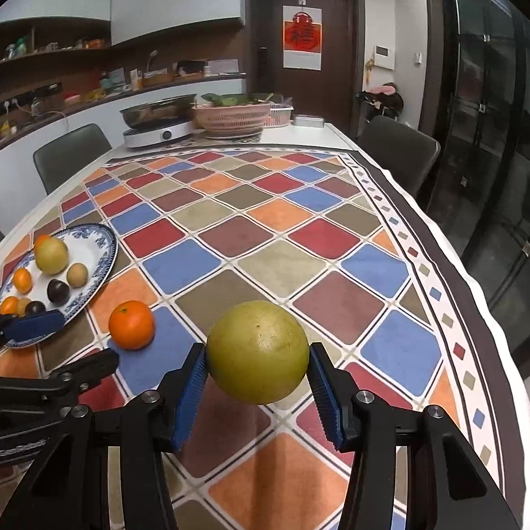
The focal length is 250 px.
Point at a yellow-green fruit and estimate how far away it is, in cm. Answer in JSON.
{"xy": [258, 352], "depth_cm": 9.5}
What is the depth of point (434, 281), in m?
0.239
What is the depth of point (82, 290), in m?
0.229
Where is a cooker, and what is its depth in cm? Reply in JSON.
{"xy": [158, 133], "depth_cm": 60.6}
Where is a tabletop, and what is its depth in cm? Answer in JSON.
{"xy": [329, 133], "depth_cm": 75.8}
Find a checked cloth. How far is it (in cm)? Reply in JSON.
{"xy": [254, 229], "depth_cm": 30.6}
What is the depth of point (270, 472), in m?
0.125
